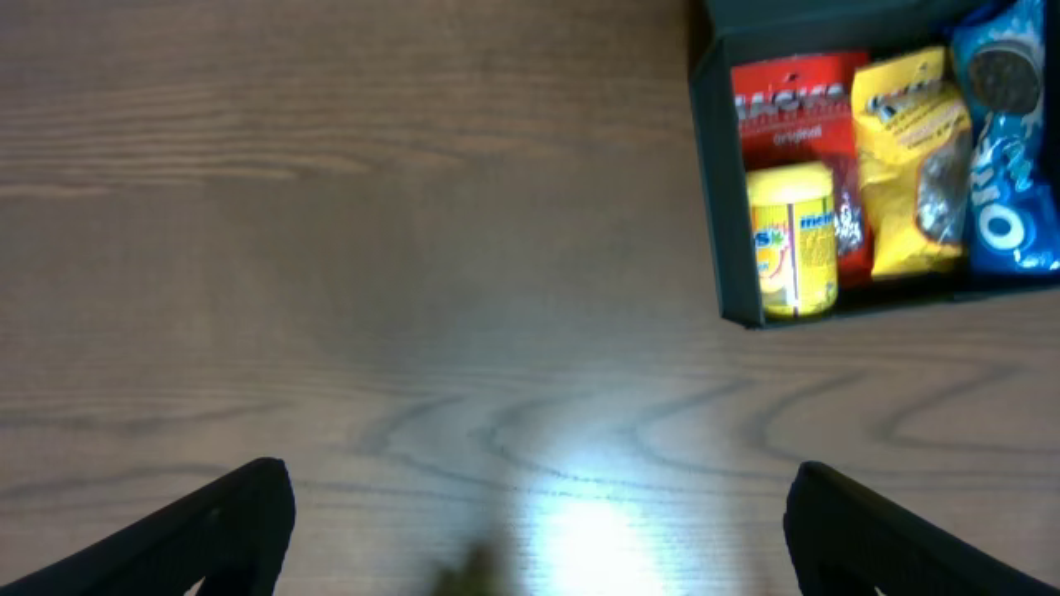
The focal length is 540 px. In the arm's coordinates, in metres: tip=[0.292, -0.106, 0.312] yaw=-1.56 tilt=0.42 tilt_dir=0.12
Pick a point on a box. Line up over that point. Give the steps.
Box: at (767, 30)
Going straight down, the gripper lands at: (552, 327)
Offset right in the image ≈ 0.129 m
Offset up in the image ≈ 0.189 m
Image right, in the arm's axes = (cos(yaw), sin(yaw)) = (cos(-1.56), sin(-1.56)) = (0.011, -1.000)
Image up, in the arm's axes = (-sin(yaw), cos(yaw)) = (1.000, 0.011)
Move = offset right × image right + offset up × image up = 0.129 × (0.011, -1.000) + 0.189 × (1.000, 0.011) = (0.190, -0.127) m
New position = tip + move = (0.292, -0.106) + (0.190, -0.127) = (0.482, -0.233) m
Length of the move = √(0.190² + (-0.127)²) = 0.229 m
Lined up to begin with (within 0.02 m)? 0.229 ≥ 0.02, so no
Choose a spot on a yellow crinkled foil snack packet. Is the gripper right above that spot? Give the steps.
Yellow crinkled foil snack packet: at (911, 113)
Going straight down, the gripper lands at: (552, 327)
Offset right in the image ≈ 0.232 m
Offset up in the image ≈ 0.148 m
Image right, in the arm's axes = (cos(yaw), sin(yaw)) = (cos(-1.56), sin(-1.56)) = (0.011, -1.000)
Image up, in the arm's axes = (-sin(yaw), cos(yaw)) = (1.000, 0.011)
Move = offset right × image right + offset up × image up = 0.232 × (0.011, -1.000) + 0.148 × (1.000, 0.011) = (0.151, -0.230) m
New position = tip + move = (0.292, -0.106) + (0.151, -0.230) = (0.443, -0.336) m
Length of the move = √(0.151² + (-0.230)²) = 0.275 m
Lined up (within 0.02 m)? 0.275 ≥ 0.02, so no
